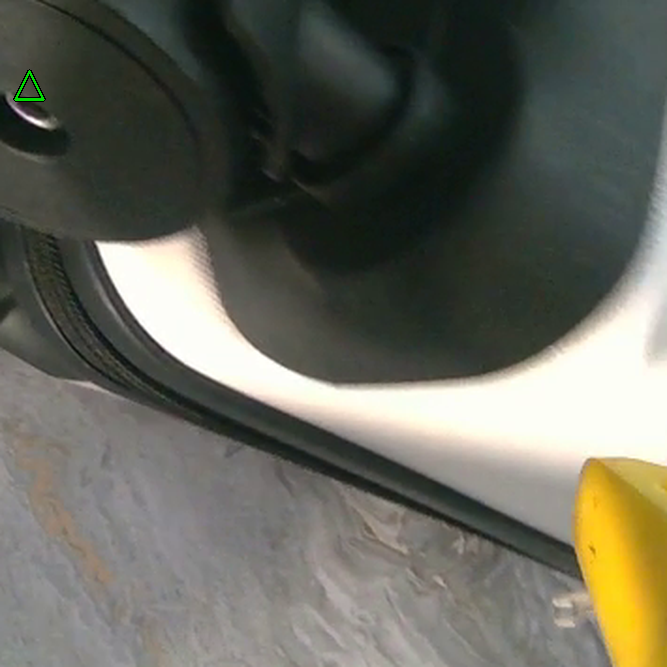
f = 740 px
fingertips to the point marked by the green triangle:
60 mm.
